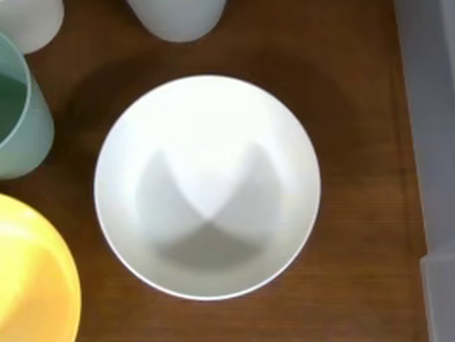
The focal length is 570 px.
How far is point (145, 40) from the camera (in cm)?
37.2
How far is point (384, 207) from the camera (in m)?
0.347
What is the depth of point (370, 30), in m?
0.382
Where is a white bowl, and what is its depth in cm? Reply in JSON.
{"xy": [205, 167], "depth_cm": 34.8}
